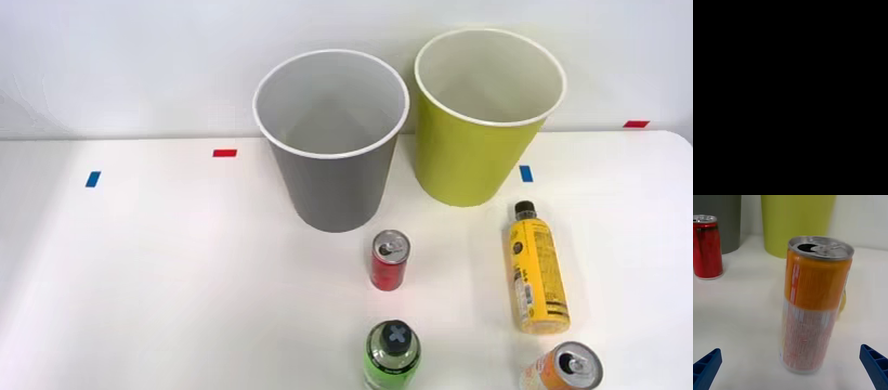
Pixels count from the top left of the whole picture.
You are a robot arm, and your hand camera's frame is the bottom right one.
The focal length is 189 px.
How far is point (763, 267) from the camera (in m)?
0.416
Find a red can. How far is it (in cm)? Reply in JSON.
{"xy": [703, 247], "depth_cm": 31.4}
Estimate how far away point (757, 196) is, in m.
0.545
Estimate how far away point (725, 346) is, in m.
0.226
